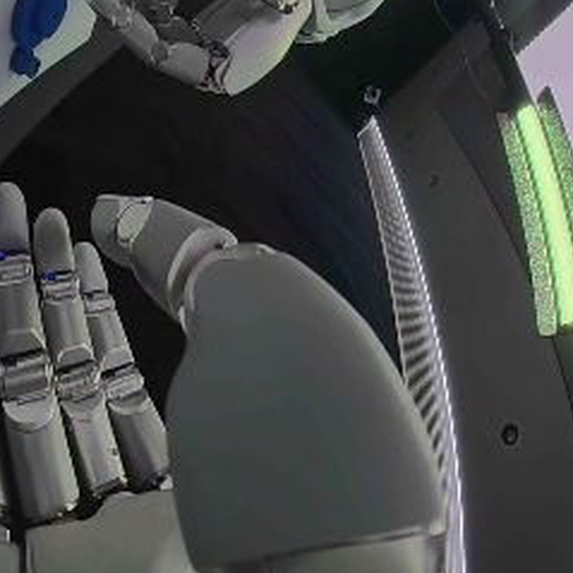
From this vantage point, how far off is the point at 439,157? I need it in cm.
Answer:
It's about 237.0 centimeters away.
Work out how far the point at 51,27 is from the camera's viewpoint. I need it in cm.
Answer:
About 17.7 centimeters.
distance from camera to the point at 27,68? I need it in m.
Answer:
About 0.179 meters from the camera.
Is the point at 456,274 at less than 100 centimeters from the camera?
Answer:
No
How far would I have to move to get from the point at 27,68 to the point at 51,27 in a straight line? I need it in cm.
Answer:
About 3.4 centimeters.
